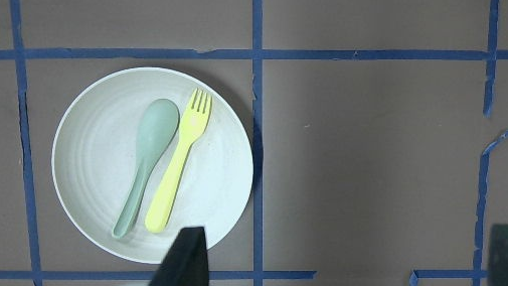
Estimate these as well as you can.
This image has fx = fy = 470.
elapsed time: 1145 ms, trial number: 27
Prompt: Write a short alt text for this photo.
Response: A white plate holding a green spoon and a yellow fork sits on a grey surface marked with blue tape.

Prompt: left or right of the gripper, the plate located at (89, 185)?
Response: Left.

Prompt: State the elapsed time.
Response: 1145 ms

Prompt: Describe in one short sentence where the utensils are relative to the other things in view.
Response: The spoon and fork lie side by side on the plate.

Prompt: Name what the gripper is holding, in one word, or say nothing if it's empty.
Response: Nothing

